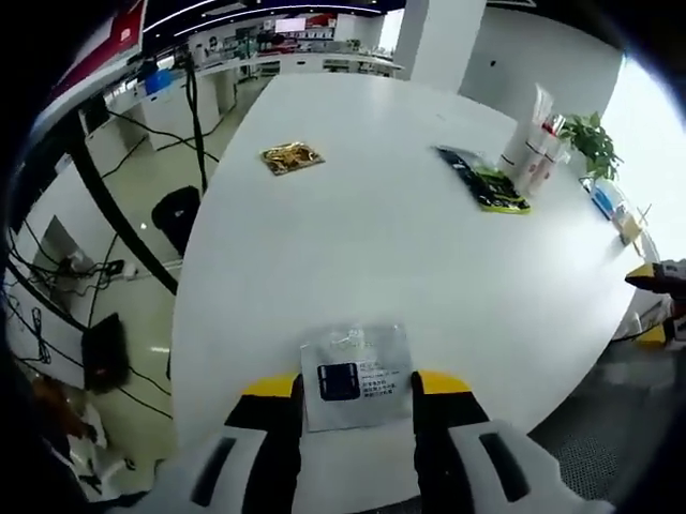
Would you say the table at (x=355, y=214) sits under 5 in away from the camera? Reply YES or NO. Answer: NO.
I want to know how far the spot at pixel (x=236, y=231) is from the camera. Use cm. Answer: Approximately 15.5 cm.
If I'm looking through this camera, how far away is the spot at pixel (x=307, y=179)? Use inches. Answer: Approximately 7.8 in.
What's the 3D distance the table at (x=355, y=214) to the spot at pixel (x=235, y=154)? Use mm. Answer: Approximately 171 mm.
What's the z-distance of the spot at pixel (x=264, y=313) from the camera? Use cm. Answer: Approximately 12.6 cm.
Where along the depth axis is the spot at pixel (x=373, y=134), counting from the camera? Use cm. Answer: Approximately 27.8 cm.
